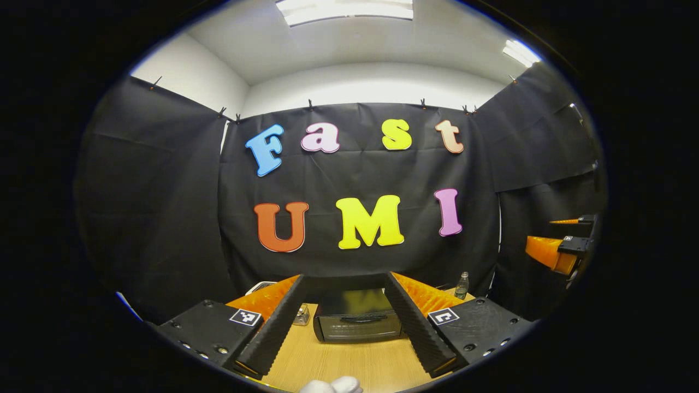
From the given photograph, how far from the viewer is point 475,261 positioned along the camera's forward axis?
81.1cm

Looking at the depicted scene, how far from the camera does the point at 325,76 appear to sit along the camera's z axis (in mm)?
1497

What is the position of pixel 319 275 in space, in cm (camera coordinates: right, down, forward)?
(-14.3, 43.6, 80.7)

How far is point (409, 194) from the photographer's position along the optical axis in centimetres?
91.5

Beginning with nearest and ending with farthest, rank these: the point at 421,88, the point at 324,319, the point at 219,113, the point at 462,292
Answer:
the point at 324,319
the point at 462,292
the point at 219,113
the point at 421,88

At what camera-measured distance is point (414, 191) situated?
0.916m

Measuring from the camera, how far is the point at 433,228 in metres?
0.848

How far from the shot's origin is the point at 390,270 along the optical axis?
811 millimetres

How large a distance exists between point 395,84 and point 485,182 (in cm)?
132.4

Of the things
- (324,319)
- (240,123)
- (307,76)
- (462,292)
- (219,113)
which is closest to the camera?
(324,319)

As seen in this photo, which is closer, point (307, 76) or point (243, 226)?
point (243, 226)

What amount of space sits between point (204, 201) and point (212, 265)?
0.414 metres

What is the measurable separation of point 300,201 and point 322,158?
11.68 inches

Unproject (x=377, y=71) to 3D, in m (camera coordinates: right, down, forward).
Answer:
(0.322, -1.606, 1.385)

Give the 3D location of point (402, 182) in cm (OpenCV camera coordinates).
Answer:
(30.4, -11.5, 93.4)

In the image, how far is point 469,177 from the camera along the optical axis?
0.910 meters

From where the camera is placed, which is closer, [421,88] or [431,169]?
[431,169]

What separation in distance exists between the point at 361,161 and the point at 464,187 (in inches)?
26.15

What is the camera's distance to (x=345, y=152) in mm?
955

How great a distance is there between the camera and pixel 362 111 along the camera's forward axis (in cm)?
100.1

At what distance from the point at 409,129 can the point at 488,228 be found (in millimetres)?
890

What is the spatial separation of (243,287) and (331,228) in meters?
0.734

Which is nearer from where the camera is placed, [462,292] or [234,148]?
[462,292]
